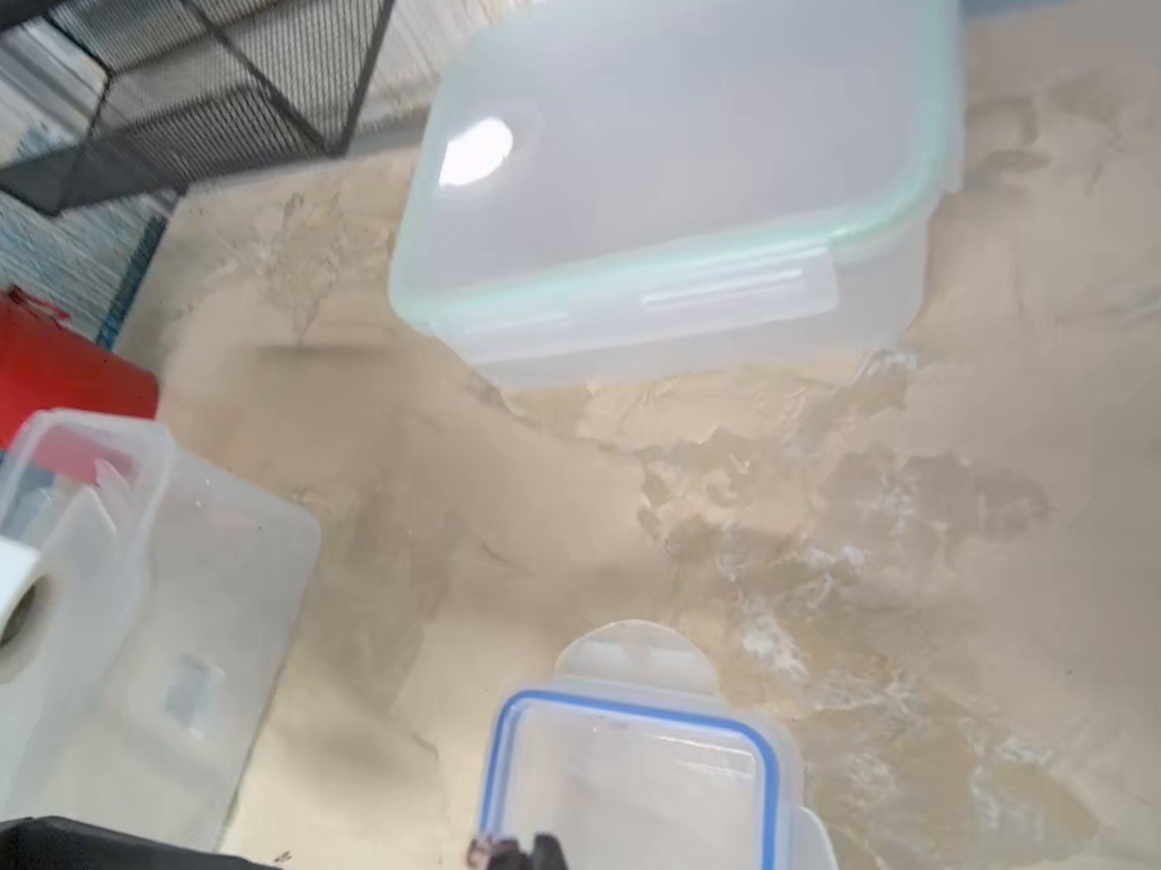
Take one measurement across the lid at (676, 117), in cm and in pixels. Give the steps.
True size: about 19.0 cm
Edge pixels: (416, 172), (957, 60)
Size in the image = sqrt((957 - 416)^2 + (172 - 60)^2) = 552 px
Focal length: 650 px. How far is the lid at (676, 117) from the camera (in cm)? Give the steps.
Distance from the camera = focal length * true size / size in the image = 650 * 19.0 / 552 = 22.4 cm
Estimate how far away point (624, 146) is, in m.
0.222
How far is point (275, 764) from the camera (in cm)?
31.8
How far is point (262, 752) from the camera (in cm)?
32.5
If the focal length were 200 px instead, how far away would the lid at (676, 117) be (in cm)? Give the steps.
Distance from the camera = focal length * true size / size in the image = 200 * 19.0 / 552 = 6.9 cm
